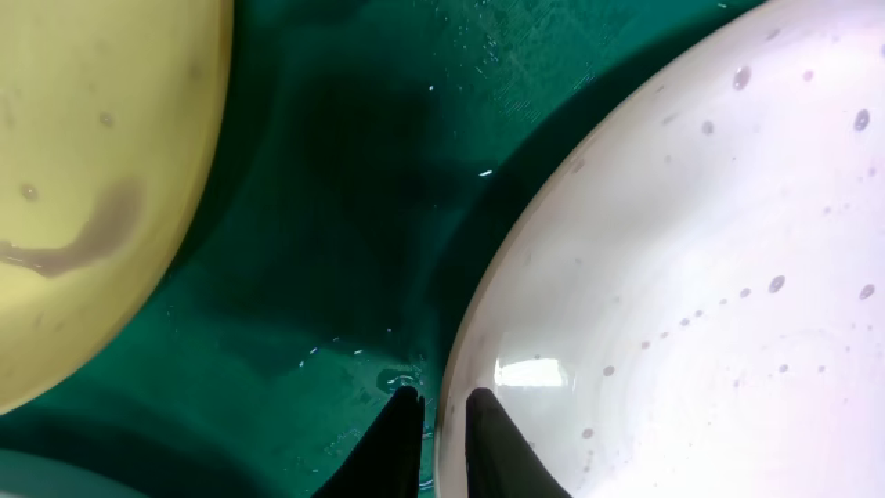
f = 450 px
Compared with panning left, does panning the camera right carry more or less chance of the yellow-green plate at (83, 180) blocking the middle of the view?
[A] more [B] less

B

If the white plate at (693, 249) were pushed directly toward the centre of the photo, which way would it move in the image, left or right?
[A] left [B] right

A

